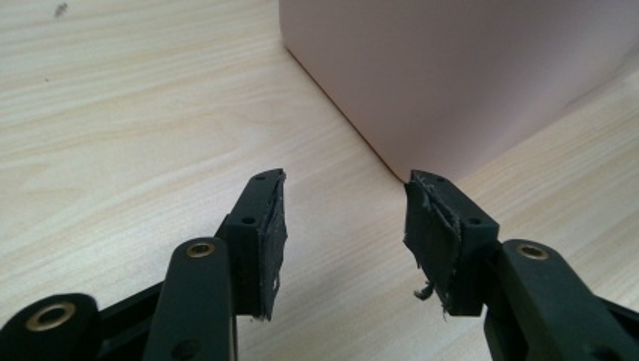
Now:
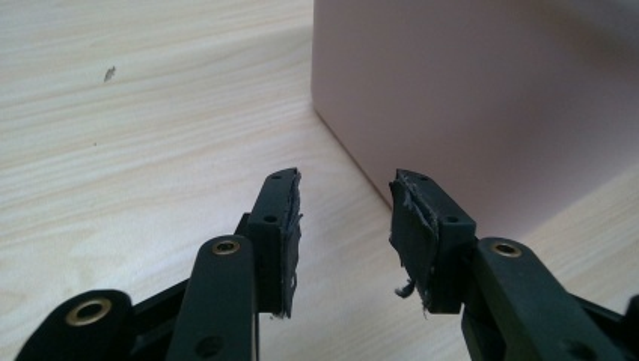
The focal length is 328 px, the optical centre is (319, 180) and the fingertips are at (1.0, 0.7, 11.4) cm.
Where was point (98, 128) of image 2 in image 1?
[50, 64]
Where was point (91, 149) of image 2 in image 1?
[42, 85]
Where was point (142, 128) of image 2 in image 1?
[99, 64]
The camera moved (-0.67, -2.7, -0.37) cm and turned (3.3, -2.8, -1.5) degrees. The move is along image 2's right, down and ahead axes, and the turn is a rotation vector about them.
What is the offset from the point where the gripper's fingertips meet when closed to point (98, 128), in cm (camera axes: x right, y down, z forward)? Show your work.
Match in image 1: (50, 64)
Lens distortion: small
Without the rotation = (50, 64) rotated by (-3.3, 2.8, 1.5) degrees = (83, 82)
Shift in y = 82 - 128 = -46 px
Pixels from centre = 82 - 180 = -98 px
Depth = (focal length × move down - pixels from centre × move ahead) / shift = (328 × (-2.7) - (-98) × (-0.37)) / (-46) = (-885.6 - 36.26) / (-46) = -921.86 / (-46) = 20.0 cm
Right of the camera = (x - centre x) × depth / focal length = (98 - 319) × 20.0 / 328 = -13.5 cm
Down from the camera = (y - centre y) × depth / focal length = (128 - 180) × 20.0 / 328 = -3.2 cm
From the fingertips = (right, down, depth) - fingertips = (-13.5, -3.2, 20.0) - (1.0, 0.7, 11.4) = (-14.5, -3.9, 8.6) cm
Is that point where the fingertips would close? no
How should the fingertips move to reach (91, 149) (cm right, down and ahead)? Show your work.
Match in image 1: (42, 85)
Lens distortion: small
Without the rotation = (42, 85) rotated by (-3.3, 2.8, 1.5) degrees = (74, 102)
Shift in y = 102 - 149 = -47 px
Pixels from centre = 102 - 180 = -78 px
Depth = (focal length × move down - pixels from centre × move ahead) / shift = (328 × (-2.7) - (-78) × (-0.37)) / (-47) = (-885.6 - 28.86) / (-47) = -914.46 / (-47) = 19.5 cm
Right of the camera ≈ -13.7 cm
Down from the camera ≈ -1.9 cm
From the fingertips = (right, down, depth) - fingertips = (-13.7, -1.9, 19.5) - (1.0, 0.7, 11.4) = (-14.7, -2.6, 8.1) cm
Is that point where the fingertips would close? no
